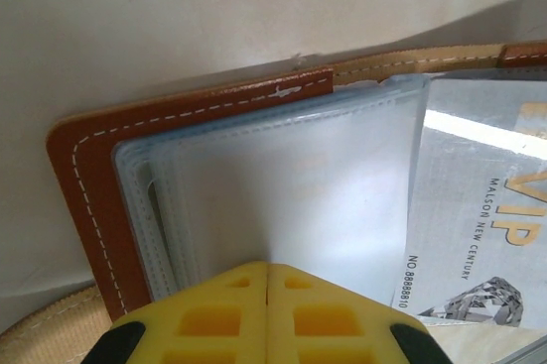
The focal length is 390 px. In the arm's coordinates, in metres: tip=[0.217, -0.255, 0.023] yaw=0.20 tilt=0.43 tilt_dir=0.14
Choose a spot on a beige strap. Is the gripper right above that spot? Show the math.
Beige strap: pixel (23, 335)
Going straight down, the gripper lands at: (249, 251)
Offset right in the picture ≈ -0.053 m
Offset up in the picture ≈ -0.001 m
Picture right, in the arm's axes = (cos(yaw), sin(yaw)) = (cos(0.20), sin(0.20)) = (0.980, 0.199)
Picture up, in the arm's axes = (-sin(yaw), cos(yaw)) = (-0.199, 0.980)
Move = offset right · picture right + offset up · picture up = -0.053 · (0.980, 0.199) + (-0.001) · (-0.199, 0.980) = (-0.052, -0.012) m
Goal = tip + move = (0.217, -0.255) + (-0.052, -0.012) = (0.165, -0.267) m
Distance to move = √((-0.052)² + (-0.012)²) = 0.053 m
Lined up (within 0.02 m)? 0.053 ≥ 0.02, so no
